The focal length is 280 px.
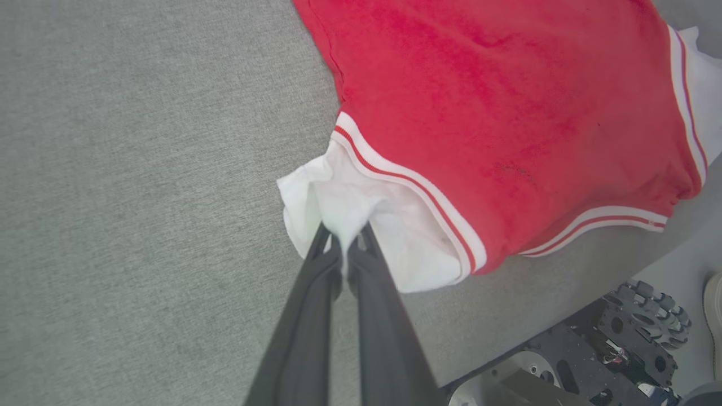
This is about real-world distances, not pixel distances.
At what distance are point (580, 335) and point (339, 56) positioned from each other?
0.57 metres

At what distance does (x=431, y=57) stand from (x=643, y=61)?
0.21m

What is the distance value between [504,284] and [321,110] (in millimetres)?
175

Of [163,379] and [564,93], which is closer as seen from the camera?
[163,379]

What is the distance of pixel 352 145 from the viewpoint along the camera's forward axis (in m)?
0.17

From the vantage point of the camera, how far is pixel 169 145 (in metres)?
0.17

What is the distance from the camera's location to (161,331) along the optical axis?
5.93 inches

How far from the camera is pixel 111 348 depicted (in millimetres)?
145

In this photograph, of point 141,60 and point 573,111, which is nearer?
point 141,60

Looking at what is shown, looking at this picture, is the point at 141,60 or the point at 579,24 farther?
the point at 579,24

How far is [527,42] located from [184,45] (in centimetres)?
24.5

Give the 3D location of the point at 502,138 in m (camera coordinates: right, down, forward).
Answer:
(0.098, -0.039, 0.186)

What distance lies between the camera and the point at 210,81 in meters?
0.17

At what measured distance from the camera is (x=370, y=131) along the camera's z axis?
6.66 inches

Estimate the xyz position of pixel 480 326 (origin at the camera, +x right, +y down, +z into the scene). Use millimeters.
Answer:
(85, 92, 191)

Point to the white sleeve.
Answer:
(394, 242)

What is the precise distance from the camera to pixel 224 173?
16.6 centimetres

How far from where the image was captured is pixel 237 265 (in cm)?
16.1
